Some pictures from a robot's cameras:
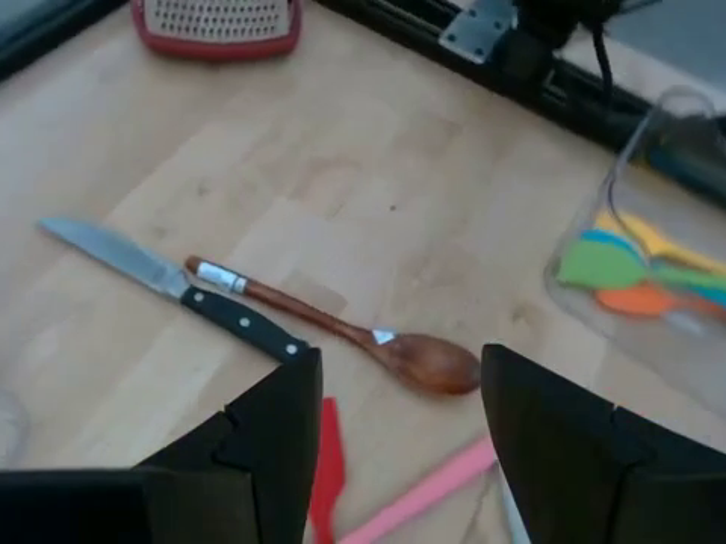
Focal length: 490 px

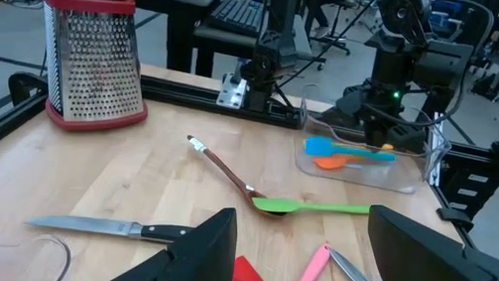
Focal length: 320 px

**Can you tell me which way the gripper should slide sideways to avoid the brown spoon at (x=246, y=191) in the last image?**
right

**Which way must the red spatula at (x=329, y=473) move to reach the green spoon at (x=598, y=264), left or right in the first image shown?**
right

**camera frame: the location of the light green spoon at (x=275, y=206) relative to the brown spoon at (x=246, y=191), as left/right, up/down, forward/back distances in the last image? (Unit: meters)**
right by 0.042 m / down by 0.019 m / back by 0.023 m

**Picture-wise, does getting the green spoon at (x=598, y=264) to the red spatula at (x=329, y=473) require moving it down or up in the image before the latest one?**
down

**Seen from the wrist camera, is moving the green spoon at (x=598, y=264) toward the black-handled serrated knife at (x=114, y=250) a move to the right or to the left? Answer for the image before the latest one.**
left

